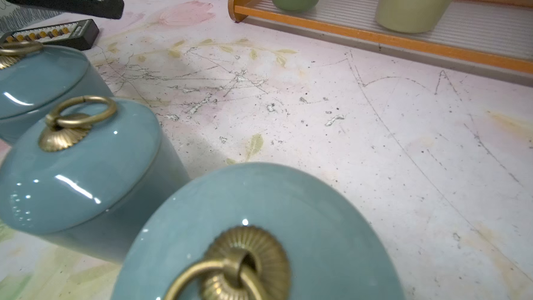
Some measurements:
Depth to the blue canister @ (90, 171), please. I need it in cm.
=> 8.2
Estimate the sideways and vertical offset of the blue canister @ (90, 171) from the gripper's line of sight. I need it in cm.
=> 6.7 left, 4.9 up
